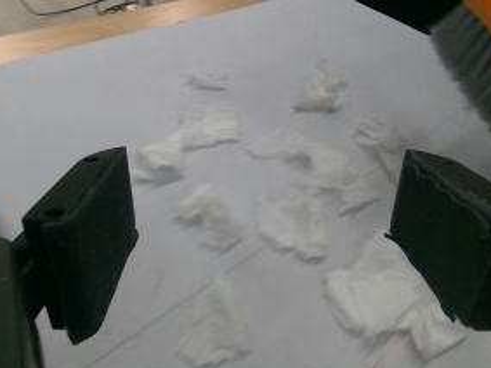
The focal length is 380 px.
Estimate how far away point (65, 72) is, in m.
0.35
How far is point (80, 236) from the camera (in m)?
0.07
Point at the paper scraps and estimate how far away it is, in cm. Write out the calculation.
Location: (290, 219)
Edges: (257, 228), (325, 228)
Size in pixels = 325 - 257 = 68 px
True size ≈ 4.5 cm
Distance = focal length × true size / size in pixels = 380 × 4.5 / 68 = 25.1 cm
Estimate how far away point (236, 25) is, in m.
0.46
